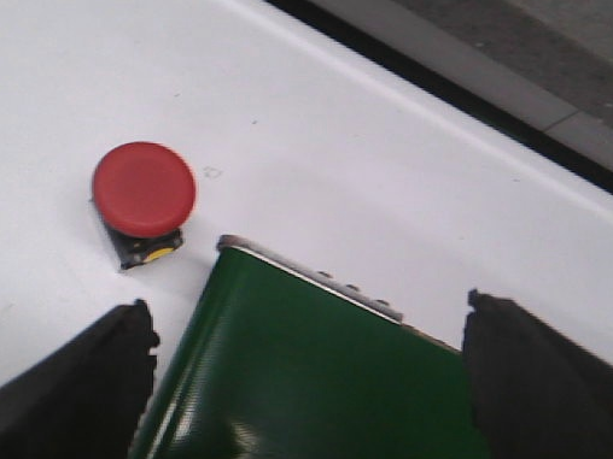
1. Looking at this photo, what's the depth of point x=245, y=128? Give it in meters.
About 0.324 m.
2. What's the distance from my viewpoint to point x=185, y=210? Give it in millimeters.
About 229 mm.
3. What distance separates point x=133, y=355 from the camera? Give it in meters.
About 0.112 m.
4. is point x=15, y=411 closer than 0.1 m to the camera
Yes.
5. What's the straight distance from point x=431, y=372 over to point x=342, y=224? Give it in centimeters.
About 10.4 cm.
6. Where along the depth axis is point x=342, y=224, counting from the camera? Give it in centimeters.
About 32.7 cm.
